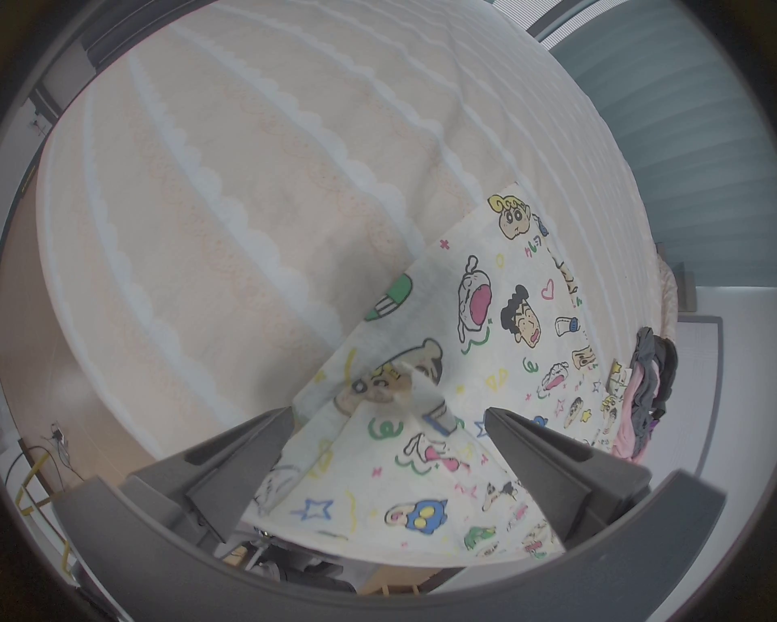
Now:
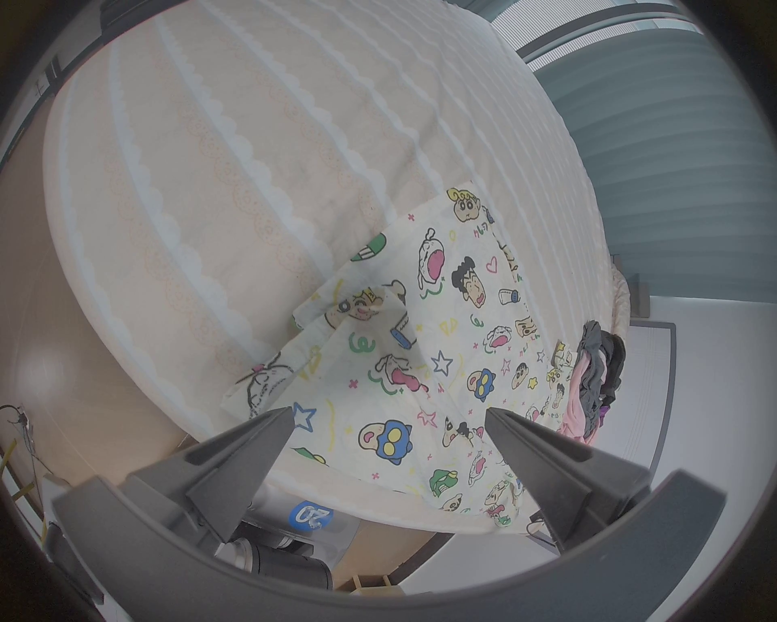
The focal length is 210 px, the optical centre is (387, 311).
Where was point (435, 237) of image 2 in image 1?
[478, 268]
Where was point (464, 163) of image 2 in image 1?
[504, 160]
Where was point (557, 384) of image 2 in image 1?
[611, 410]
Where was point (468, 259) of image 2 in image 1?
[519, 288]
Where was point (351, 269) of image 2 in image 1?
[366, 332]
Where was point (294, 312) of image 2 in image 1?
[294, 400]
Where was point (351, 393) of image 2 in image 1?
[374, 480]
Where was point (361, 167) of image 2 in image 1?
[369, 182]
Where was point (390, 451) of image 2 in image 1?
[421, 524]
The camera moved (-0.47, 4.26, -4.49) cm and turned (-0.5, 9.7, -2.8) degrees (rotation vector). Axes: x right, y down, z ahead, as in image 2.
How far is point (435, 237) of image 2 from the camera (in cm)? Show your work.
Match in image 1: (478, 268)
Lens distortion: small
With the camera's turn undone = (478, 268) rotated by (0.5, -9.7, 2.8) degrees = (440, 272)
Parallax in y = 272 − 237 = 35 px
Pixels from centre = 272 − 311 = -39 px
Depth = (focal length × move down − pixels from centre × move ahead) ÷ parallax = (210 × 4.26 − (-39) × (-4.49)) ÷ 35 = (894.6 − 175.11) ÷ 35 = 719.49 ÷ 35 = 20.6 cm
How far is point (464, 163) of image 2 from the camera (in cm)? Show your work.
Match in image 1: (504, 160)
Lens distortion: too large to triangulate
Depth by eye ≈ 22.4 cm
